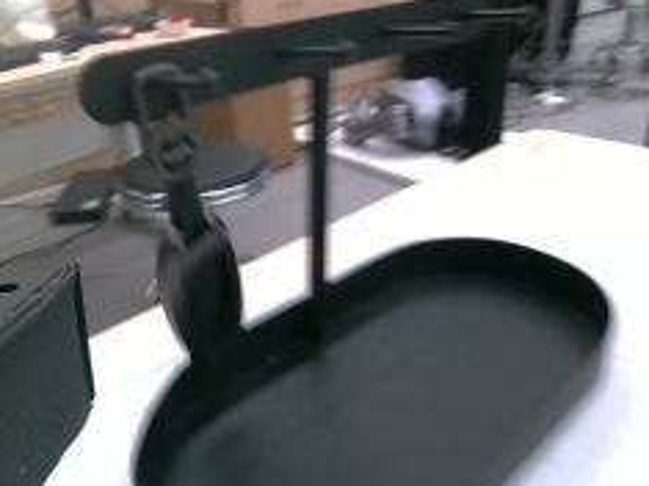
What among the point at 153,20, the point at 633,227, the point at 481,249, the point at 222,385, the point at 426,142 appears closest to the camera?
the point at 222,385

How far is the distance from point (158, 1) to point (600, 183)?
2.130 meters

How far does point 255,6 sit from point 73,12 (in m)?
1.101

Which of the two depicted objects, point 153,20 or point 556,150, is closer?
point 556,150

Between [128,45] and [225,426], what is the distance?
1.479m

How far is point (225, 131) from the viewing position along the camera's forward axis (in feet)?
7.651

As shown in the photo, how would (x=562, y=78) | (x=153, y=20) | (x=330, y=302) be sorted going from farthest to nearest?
(x=562, y=78)
(x=153, y=20)
(x=330, y=302)

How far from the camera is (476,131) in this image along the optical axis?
1510 millimetres

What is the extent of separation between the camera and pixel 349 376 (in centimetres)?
34.5

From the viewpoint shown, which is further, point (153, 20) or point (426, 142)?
point (426, 142)

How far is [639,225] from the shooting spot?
1.673ft

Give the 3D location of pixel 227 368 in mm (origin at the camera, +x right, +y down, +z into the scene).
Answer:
(-54, 71, 335)

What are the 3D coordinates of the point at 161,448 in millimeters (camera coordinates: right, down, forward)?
(-79, 100, 286)

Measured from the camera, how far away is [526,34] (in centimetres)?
373.6

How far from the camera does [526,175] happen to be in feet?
2.054

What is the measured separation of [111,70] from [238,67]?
2.11 inches

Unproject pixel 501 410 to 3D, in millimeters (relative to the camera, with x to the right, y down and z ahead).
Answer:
(93, 89, 316)

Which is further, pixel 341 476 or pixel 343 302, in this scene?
pixel 343 302

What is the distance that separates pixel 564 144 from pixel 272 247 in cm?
131.0

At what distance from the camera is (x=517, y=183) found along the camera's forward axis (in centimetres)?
60.6

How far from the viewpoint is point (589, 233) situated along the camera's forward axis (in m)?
0.500

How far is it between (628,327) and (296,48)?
275mm

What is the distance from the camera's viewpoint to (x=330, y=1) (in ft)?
10.311
